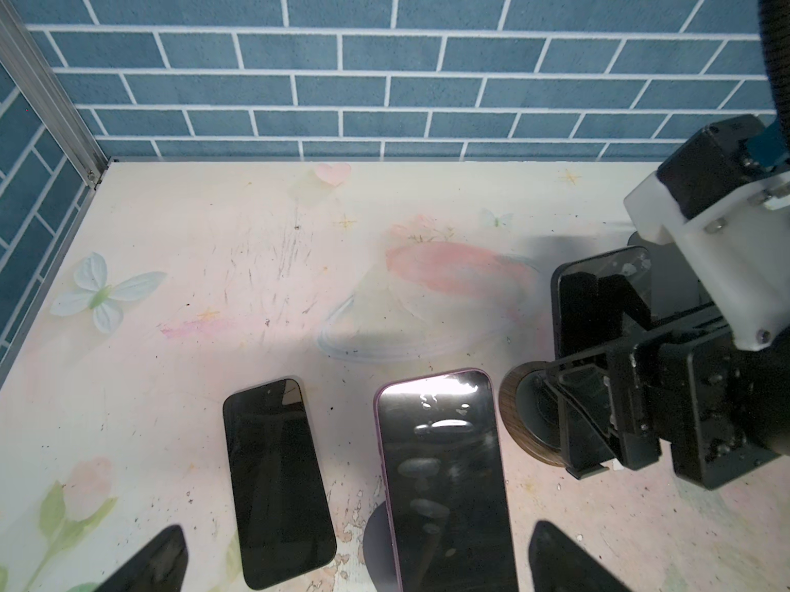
From the end effector fingertips to the purple phone at (441, 482) it is 11.9 cm.
Right now, the phone stand at (521, 417) is 26.7 cm from the gripper tips.
